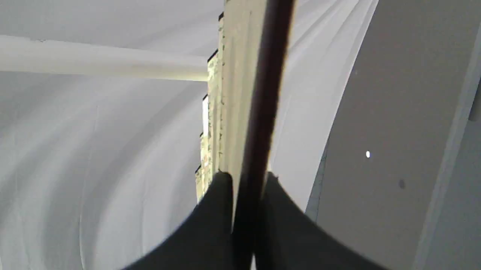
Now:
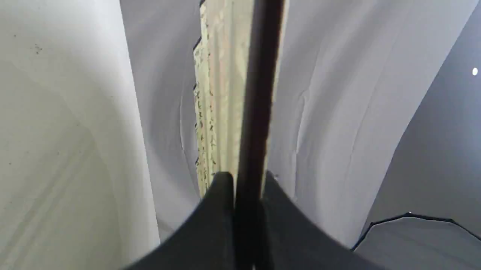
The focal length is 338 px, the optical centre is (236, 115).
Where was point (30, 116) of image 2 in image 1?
out of view
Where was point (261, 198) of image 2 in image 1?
on the gripper
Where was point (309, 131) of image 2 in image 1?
hidden
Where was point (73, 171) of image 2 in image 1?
out of view
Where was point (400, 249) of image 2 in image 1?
out of view
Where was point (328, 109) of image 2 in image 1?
hidden
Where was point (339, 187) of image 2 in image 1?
out of view
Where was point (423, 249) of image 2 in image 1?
out of view
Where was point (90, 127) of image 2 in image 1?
out of view
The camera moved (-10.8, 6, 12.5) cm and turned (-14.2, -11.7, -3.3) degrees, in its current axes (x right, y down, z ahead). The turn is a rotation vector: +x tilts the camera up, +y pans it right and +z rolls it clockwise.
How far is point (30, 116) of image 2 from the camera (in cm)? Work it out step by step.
Same point in image 1: out of view, so can't triangulate
Depth ≈ 22.2 cm
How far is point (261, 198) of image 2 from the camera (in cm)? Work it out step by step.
Same point in image 1: it moves with the camera, so can't triangulate
Depth ≈ 9.5 cm
